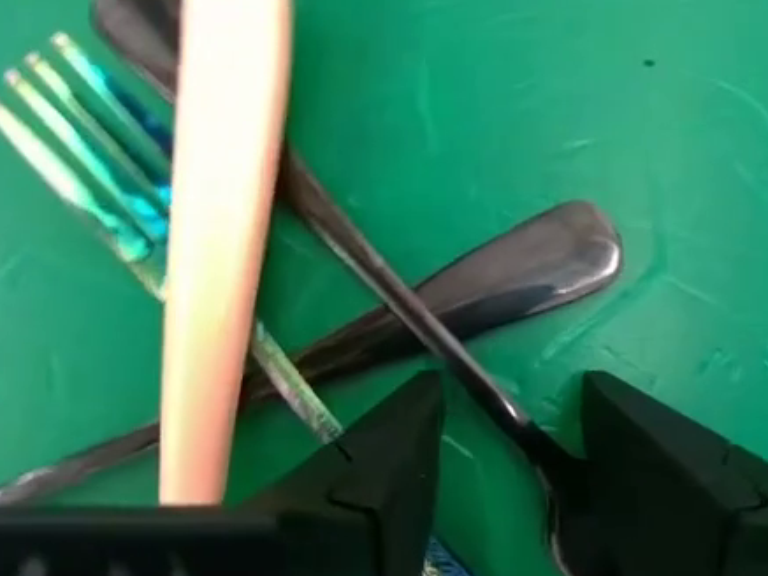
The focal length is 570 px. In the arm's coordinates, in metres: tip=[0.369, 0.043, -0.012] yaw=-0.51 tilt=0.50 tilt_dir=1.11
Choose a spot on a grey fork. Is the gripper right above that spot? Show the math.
Grey fork: pixel (417, 324)
Where the gripper would land: (513, 394)
Offset right in the picture ≈ -0.017 m
Offset up in the picture ≈ 0.014 m
Picture right, in the arm's axes = (cos(yaw), sin(yaw)) = (cos(-0.51), sin(-0.51)) = (0.873, -0.488)
Picture up, in the arm's axes = (-sin(yaw), cos(yaw)) = (0.488, 0.873)
Move = offset right * picture right + offset up * picture up = -0.017 * (0.873, -0.488) + 0.014 * (0.488, 0.873) = (-0.008, 0.021) m
Goal = tip + move = (0.369, 0.043) + (-0.008, 0.021) = (0.361, 0.064) m
Length of the move = sqrt((-0.008)^2 + 0.021^2) = 0.022 m
Lined up (within 0.02 m)? 0.022 >= 0.02, so no
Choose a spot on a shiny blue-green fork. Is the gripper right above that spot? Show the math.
Shiny blue-green fork: pixel (76, 130)
Where the gripper would land: (513, 394)
Offset right in the picture ≈ -0.078 m
Offset up in the picture ≈ 0.048 m
Picture right, in the arm's axes = (cos(yaw), sin(yaw)) = (cos(-0.51), sin(-0.51)) = (0.873, -0.488)
Picture up, in the arm's axes = (-sin(yaw), cos(yaw)) = (0.488, 0.873)
Move = offset right * picture right + offset up * picture up = -0.078 * (0.873, -0.488) + 0.048 * (0.488, 0.873) = (-0.045, 0.080) m
Goal = tip + move = (0.369, 0.043) + (-0.045, 0.080) = (0.324, 0.123) m
Length of the move = sqrt((-0.045)^2 + 0.080^2) = 0.092 m
Lined up (within 0.02 m)? 0.092 >= 0.02, so no
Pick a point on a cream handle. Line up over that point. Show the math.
Cream handle: pixel (222, 227)
Where the gripper would land: (513, 394)
Offset right in the picture ≈ -0.044 m
Offset up in the picture ≈ 0.026 m
Picture right, in the arm's axes = (cos(yaw), sin(yaw)) = (cos(-0.51), sin(-0.51)) = (0.873, -0.488)
Picture up, in the arm's axes = (-sin(yaw), cos(yaw)) = (0.488, 0.873)
Move = offset right * picture right + offset up * picture up = -0.044 * (0.873, -0.488) + 0.026 * (0.488, 0.873) = (-0.026, 0.044) m
Goal = tip + move = (0.369, 0.043) + (-0.026, 0.044) = (0.343, 0.087) m
Length of the move = sqrt((-0.026)^2 + 0.044^2) = 0.051 m
Lined up before the move (within 0.02 m)? 0.051 >= 0.02, so no
